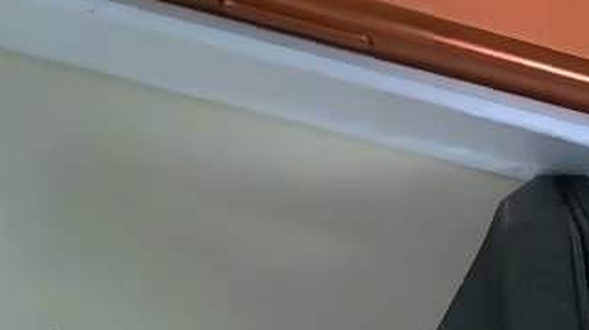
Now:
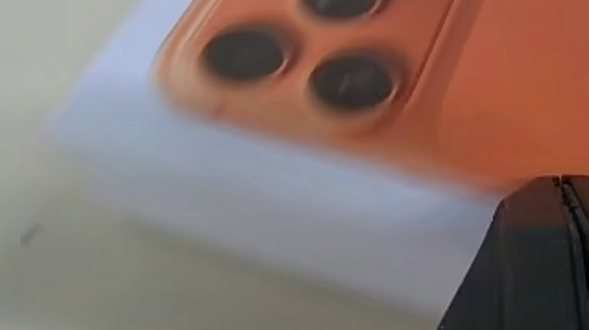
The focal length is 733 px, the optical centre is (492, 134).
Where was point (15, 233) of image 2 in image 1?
out of view
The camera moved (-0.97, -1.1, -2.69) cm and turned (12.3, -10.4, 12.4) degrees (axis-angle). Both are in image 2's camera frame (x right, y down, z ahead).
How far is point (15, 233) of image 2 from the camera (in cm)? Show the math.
In image 1: out of view, so can't triangulate
Estimated depth ≈ 13.6 cm
